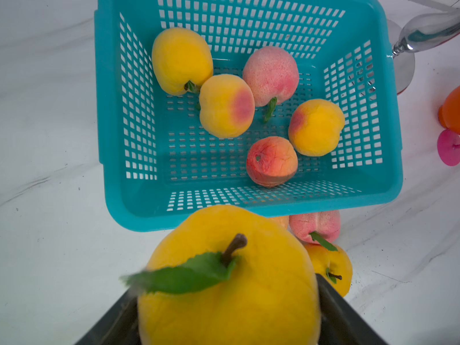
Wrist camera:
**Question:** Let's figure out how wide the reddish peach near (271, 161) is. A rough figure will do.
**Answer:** approx. 7 cm

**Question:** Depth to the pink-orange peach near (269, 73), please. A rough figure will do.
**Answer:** approx. 25 cm

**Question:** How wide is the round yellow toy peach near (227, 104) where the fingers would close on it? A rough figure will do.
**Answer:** approx. 7 cm

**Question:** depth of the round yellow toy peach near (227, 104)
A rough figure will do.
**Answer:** approx. 24 cm

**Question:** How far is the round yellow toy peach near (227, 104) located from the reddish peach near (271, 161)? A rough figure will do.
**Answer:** approx. 9 cm

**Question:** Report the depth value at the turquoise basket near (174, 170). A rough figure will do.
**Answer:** approx. 29 cm

